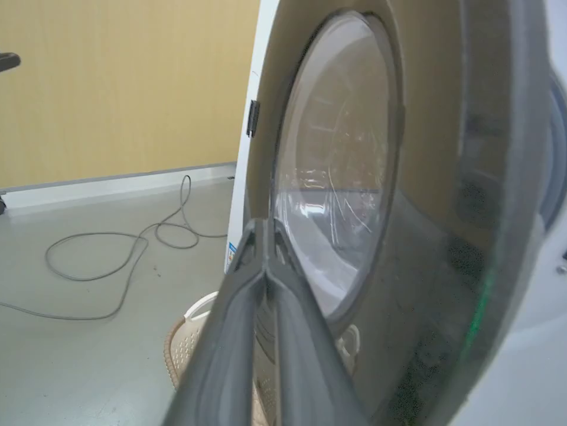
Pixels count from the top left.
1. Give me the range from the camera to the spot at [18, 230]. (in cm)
Estimated at 77.8 centimetres.
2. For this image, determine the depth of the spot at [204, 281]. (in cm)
Estimated at 78.4 centimetres.
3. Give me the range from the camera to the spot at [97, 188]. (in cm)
98.6 centimetres or so.
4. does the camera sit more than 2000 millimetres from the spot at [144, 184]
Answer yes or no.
no
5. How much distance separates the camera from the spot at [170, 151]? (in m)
1.093 metres, roughly.
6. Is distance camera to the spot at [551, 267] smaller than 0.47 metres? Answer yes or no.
yes
